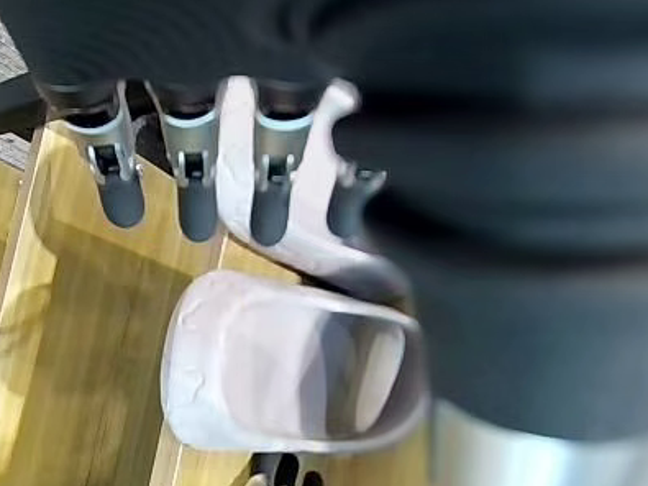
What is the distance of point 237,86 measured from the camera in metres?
0.19

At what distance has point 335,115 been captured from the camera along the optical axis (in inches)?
8.06

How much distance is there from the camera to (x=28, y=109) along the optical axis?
293 mm

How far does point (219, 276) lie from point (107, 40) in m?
0.14

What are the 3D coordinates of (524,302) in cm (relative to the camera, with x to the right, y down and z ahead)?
(2.3, 0.7, 6.1)

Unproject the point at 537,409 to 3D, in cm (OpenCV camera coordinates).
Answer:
(2.9, 2.3, 7.1)

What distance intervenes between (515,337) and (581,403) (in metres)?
0.01

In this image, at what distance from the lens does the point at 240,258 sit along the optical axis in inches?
8.84

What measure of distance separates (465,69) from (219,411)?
0.16 m

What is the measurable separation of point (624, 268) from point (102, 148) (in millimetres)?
116

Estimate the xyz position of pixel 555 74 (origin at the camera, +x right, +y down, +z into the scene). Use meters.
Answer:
(0.020, -0.014, 0.048)

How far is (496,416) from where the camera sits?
74 millimetres

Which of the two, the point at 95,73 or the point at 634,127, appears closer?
the point at 634,127

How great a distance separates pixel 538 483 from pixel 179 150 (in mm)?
113

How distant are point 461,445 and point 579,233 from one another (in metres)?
0.04

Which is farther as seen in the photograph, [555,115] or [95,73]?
[95,73]

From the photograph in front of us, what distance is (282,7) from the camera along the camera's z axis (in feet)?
0.18

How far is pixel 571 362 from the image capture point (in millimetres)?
65

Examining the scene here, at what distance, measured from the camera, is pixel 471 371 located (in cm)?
7.1

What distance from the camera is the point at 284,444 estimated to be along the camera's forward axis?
218 mm
